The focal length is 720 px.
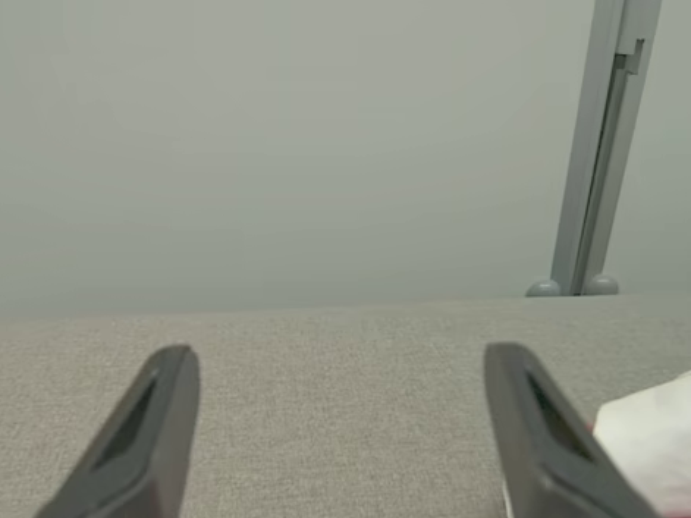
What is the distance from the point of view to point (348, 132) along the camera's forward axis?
28.98 inches

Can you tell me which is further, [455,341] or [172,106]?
[172,106]

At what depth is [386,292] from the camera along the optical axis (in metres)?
0.813

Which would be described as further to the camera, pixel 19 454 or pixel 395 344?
pixel 395 344

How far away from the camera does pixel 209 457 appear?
13.42 inches

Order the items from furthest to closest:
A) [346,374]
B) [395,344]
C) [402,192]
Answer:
1. [402,192]
2. [395,344]
3. [346,374]

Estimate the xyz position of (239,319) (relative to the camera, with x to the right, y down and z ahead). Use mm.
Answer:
(-72, 42, 491)

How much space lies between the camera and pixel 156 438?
84 millimetres

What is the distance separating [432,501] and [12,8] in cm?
58.5

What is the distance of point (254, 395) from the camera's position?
1.284 feet

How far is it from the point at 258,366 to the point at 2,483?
0.151m

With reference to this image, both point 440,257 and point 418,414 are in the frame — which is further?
point 440,257

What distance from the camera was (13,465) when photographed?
13.37 inches

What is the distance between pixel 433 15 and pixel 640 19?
8.30 inches

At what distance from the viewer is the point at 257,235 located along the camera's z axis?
770 millimetres

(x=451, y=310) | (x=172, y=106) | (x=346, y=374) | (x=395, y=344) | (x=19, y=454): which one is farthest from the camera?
(x=172, y=106)

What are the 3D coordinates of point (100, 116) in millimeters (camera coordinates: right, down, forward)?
(-235, -135, 705)

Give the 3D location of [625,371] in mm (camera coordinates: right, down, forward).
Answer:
(162, 66, 410)

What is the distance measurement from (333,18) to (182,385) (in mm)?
642

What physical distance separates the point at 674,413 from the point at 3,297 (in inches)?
27.79

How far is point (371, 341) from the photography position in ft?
1.487

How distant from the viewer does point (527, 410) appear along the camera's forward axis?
0.088 meters

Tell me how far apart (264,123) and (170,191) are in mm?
118
